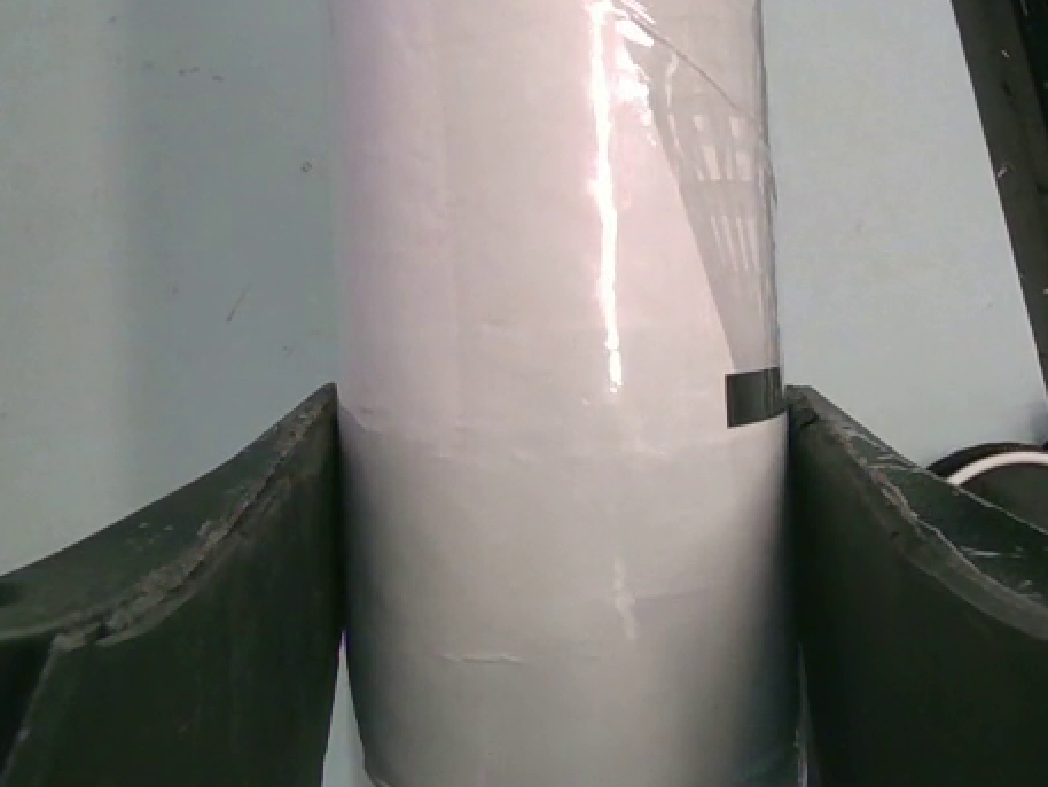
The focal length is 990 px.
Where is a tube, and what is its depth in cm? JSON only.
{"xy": [556, 193], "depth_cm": 10.8}
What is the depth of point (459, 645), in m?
0.109
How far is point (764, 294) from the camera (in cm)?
12.3
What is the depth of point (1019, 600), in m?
0.071
